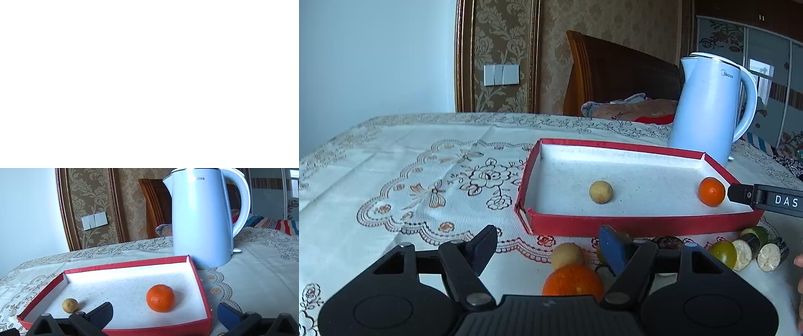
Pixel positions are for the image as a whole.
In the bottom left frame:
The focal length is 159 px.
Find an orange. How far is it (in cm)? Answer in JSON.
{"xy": [160, 297], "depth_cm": 21.4}
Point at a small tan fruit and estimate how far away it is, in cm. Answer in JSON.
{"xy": [70, 305], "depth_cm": 23.5}
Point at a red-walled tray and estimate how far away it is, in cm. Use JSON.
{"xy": [157, 333], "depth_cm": 16.7}
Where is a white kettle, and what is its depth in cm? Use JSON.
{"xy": [201, 215], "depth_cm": 31.8}
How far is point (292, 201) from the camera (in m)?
2.217
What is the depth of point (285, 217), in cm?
246.6
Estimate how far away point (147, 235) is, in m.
1.300
